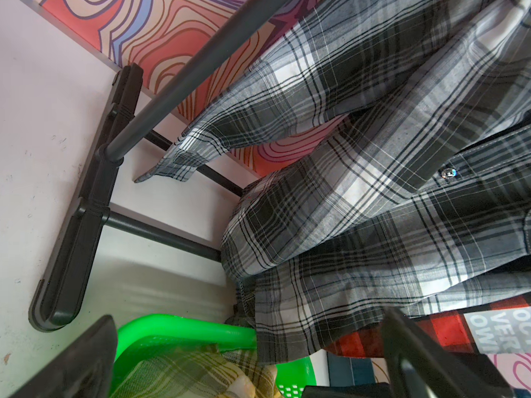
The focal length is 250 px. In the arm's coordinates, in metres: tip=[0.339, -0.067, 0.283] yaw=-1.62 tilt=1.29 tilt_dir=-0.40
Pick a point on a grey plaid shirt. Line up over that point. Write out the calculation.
Grey plaid shirt: pixel (457, 62)
Going straight down, the gripper lands at: (10, 367)
Error right in the picture ≈ 0.129 m
Error up in the picture ≈ 0.202 m
Picture right, in the arm's axes = (cos(yaw), sin(yaw)) = (cos(-1.62), sin(-1.62)) = (-0.049, -0.999)
Picture up, in the arm's axes = (-sin(yaw), cos(yaw)) = (0.999, -0.049)
Move = error right × picture right + error up × picture up = 0.129 × (-0.049, -0.999) + 0.202 × (0.999, -0.049) = (0.195, -0.139) m
Target = tip + move = (0.339, -0.067) + (0.195, -0.139) = (0.534, -0.206) m
Length of the move = √(0.195² + (-0.139)²) = 0.239 m
Lined up before moving (within 0.02 m)? 0.239 ≥ 0.02, so no
